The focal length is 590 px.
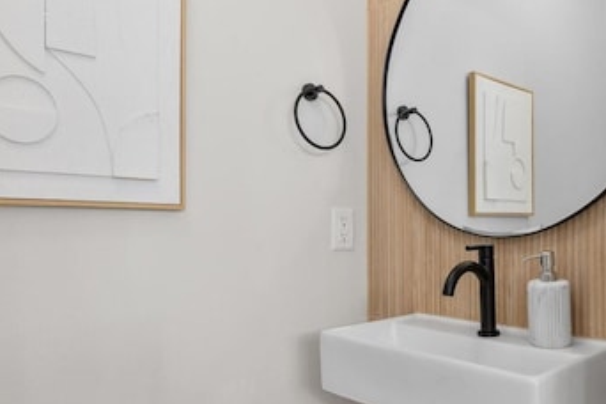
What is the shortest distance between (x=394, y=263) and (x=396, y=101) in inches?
17.3

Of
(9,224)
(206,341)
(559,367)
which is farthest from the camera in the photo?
(206,341)

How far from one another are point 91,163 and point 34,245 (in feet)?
0.60

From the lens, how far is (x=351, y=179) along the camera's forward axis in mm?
1666

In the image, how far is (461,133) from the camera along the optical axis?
4.75ft

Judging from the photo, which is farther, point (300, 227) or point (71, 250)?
point (300, 227)

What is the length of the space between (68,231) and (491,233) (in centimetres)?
90

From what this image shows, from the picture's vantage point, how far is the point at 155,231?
1.32 metres

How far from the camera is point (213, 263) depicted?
1398 mm

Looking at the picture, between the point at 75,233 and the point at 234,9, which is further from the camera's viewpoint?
the point at 234,9

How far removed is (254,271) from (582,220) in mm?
774

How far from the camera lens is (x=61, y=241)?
1217 millimetres

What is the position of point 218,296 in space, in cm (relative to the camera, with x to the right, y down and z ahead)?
(-19, 22, 140)

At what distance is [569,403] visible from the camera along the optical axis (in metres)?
0.97

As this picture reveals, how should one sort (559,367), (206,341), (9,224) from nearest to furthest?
(559,367), (9,224), (206,341)

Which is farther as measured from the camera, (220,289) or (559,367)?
(220,289)

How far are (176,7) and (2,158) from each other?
47cm

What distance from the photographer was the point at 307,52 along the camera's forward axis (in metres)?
1.58

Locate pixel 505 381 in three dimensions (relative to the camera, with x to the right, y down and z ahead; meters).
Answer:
(0.35, 0.31, 0.96)

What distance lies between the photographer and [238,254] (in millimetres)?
1436

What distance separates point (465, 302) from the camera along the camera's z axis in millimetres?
1407

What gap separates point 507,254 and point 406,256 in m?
0.31

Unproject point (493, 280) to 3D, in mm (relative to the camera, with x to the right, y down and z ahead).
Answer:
(441, 182, 1298)
